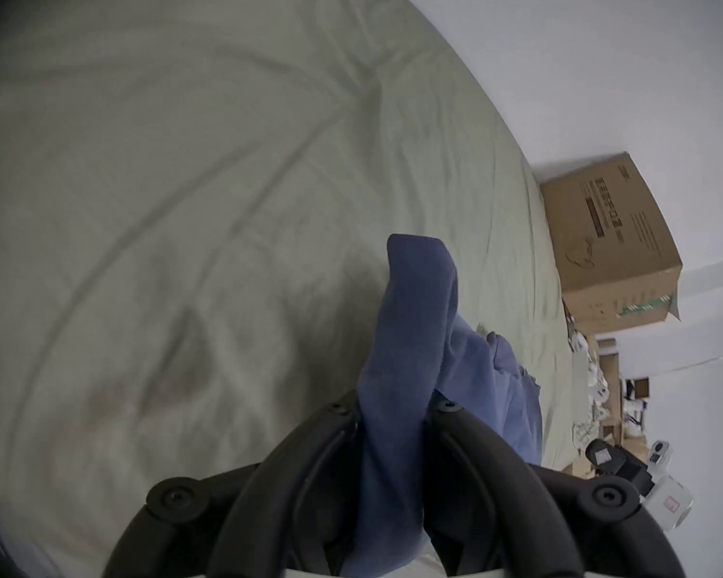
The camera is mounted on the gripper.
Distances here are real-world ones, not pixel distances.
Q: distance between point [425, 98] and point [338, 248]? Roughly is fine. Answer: about 12 inches
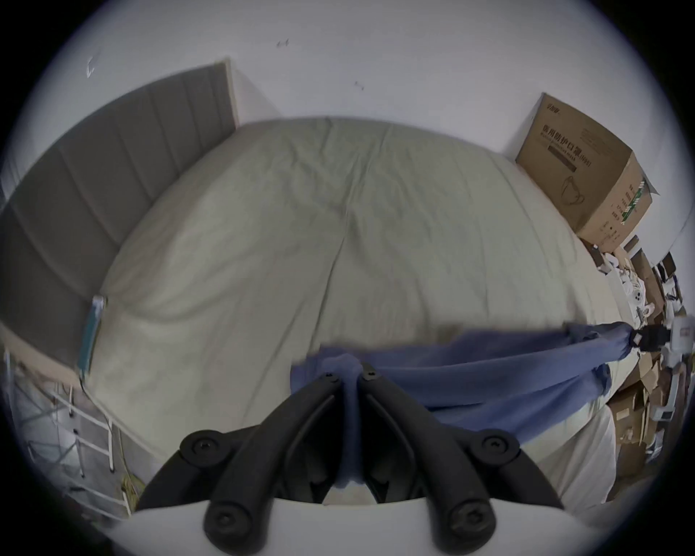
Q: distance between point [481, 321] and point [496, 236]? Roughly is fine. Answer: about 9 inches
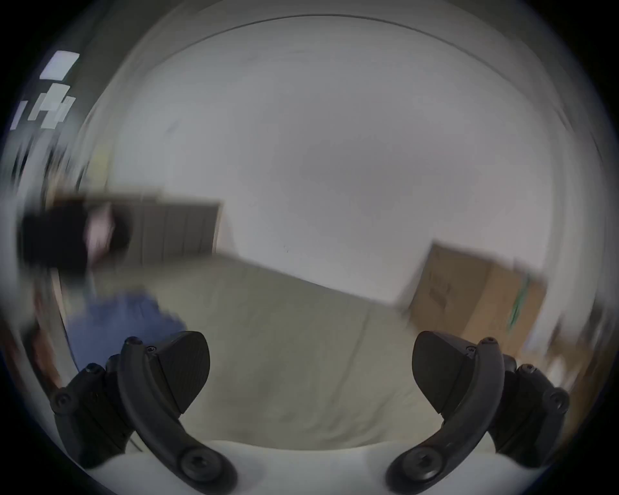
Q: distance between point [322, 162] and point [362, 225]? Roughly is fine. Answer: about 19 inches
